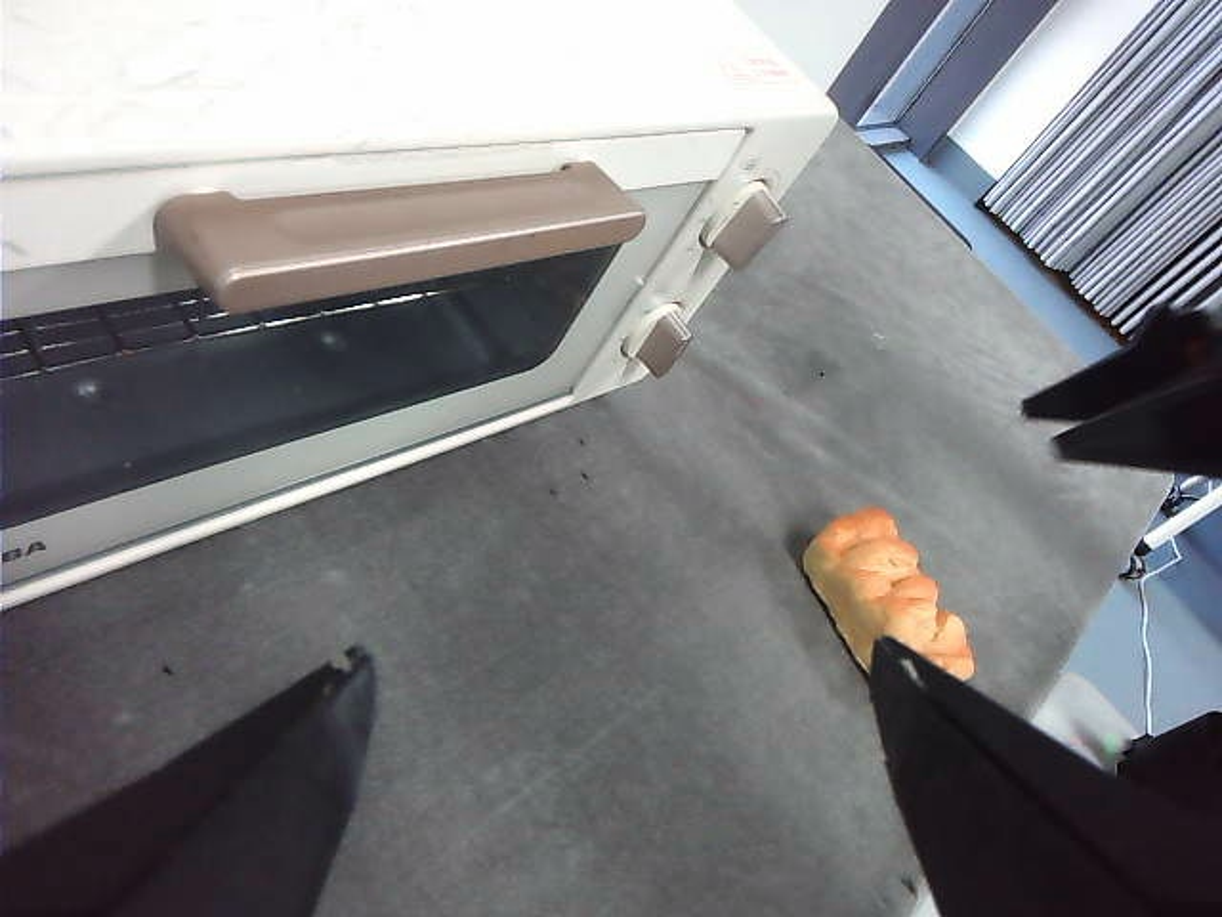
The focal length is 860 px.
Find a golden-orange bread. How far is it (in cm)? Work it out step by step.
Position in the image: (888, 595)
Edges: (842, 637), (932, 579)
Size in pixels = √((932 - 842)² + (637 - 579)²) = 107 px
Physical size ≈ 5.8 cm
Distance = focal length × physical size / size in pixels = 860 × 5.8 / 107 = 46.6 cm
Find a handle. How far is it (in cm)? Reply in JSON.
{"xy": [403, 230], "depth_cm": 21.6}
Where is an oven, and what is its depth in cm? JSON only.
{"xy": [384, 115], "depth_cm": 21.8}
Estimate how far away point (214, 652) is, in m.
0.32
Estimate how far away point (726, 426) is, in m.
0.54
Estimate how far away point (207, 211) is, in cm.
18.9
